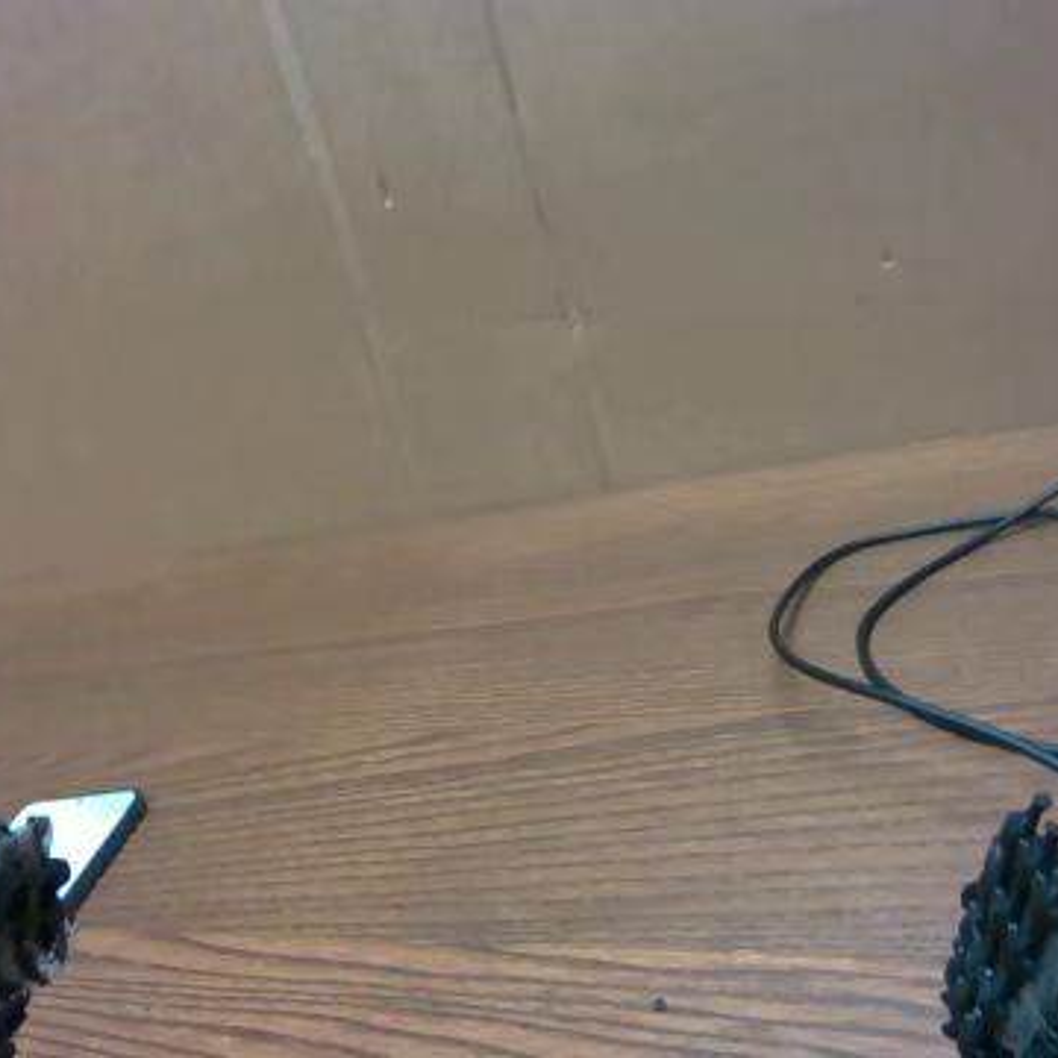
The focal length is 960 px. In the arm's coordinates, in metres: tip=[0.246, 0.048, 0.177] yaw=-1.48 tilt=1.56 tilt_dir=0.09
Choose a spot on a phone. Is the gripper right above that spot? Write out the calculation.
Phone: at (92, 818)
Going straight down, the gripper lands: below the image
Offset right in the image ≈ -0.267 m
Offset up in the image ≈ 0.285 m
Image right, in the arm's axes = (cos(yaw), sin(yaw)) = (cos(-1.48), sin(-1.48)) = (0.091, -0.996)
Image up, in the arm's axes = (-sin(yaw), cos(yaw)) = (0.996, 0.091)
Move = offset right × image right + offset up × image up = -0.267 × (0.091, -0.996) + 0.285 × (0.996, 0.091) = (0.260, 0.292) m
New position = tip + move = (0.246, 0.048) + (0.260, 0.292) = (0.506, 0.340) m
Distance to move = √(0.260² + 0.292²) = 0.391 m
Lined up (within 0.02 m)? 0.391 ≥ 0.02, so no
